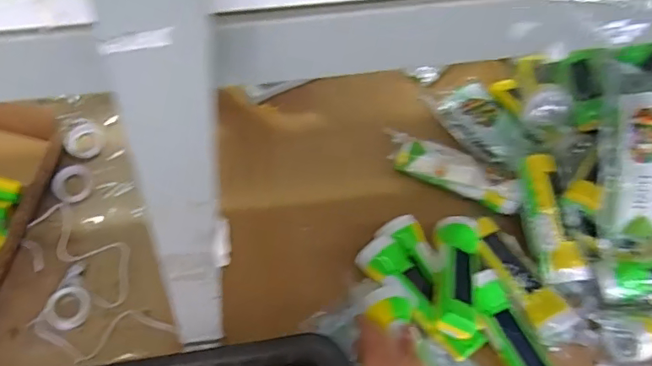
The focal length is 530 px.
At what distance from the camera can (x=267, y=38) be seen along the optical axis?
0.243 meters

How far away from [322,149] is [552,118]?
0.999 ft

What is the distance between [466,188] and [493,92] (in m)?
0.189

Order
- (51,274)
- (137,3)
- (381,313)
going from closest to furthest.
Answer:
(137,3), (381,313), (51,274)

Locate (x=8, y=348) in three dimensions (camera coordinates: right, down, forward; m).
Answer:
(-0.405, 0.211, 0.605)

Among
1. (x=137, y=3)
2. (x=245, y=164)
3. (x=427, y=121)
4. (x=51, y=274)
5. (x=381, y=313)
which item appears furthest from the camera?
(x=427, y=121)

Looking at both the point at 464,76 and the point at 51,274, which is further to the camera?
the point at 464,76

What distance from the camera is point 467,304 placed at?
2.063 ft

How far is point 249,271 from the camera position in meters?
0.707

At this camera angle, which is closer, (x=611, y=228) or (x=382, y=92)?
(x=611, y=228)

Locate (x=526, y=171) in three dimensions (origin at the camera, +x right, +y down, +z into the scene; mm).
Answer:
(253, -11, 763)

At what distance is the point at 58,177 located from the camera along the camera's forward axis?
2.401 feet

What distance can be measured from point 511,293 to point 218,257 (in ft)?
1.642

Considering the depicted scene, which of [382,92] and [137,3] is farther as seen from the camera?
[382,92]

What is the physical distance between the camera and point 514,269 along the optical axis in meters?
0.726

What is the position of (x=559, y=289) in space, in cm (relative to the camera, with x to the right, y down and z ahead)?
(28.6, 13.8, 73.2)

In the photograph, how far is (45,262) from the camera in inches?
26.49

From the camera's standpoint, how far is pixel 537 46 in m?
0.298

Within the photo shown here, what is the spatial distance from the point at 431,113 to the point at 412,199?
16.4cm

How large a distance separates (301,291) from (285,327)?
53mm

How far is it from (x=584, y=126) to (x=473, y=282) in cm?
26.6

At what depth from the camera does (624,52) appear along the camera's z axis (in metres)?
0.804

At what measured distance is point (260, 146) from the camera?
0.804m
